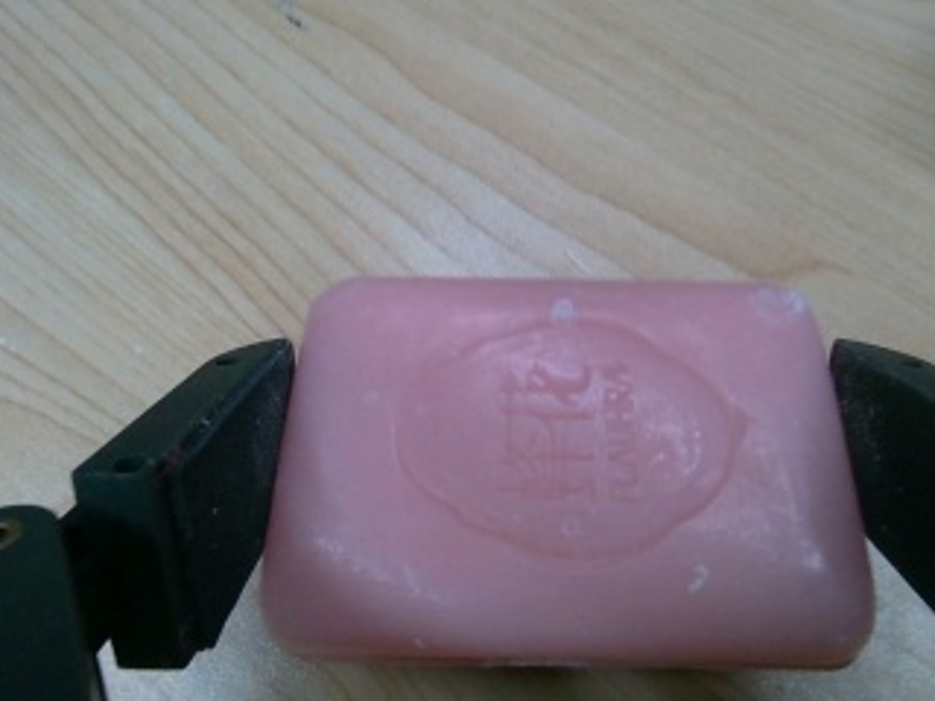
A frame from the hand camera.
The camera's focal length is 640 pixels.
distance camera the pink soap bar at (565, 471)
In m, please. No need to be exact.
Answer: 0.07
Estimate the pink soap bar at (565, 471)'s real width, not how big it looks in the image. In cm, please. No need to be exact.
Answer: 5
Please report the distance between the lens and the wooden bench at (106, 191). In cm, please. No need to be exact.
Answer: 14
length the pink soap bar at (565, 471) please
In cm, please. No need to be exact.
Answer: 7
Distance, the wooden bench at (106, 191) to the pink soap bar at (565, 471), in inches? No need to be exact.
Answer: 5
